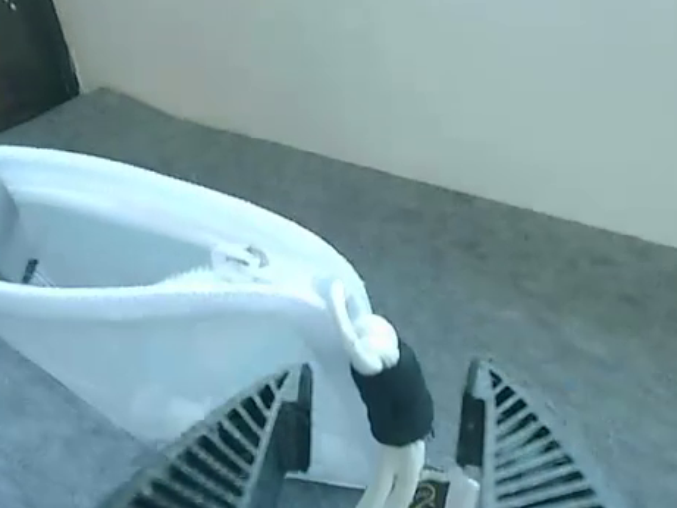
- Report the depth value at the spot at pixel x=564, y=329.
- Close to 15.1in.
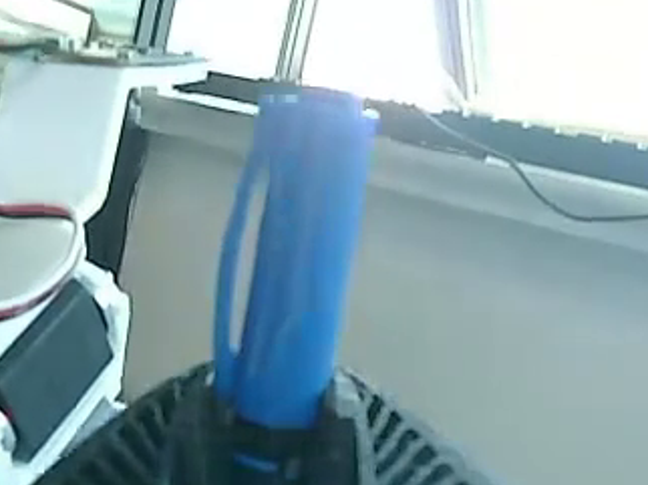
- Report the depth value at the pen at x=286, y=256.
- Close to 4.5in.
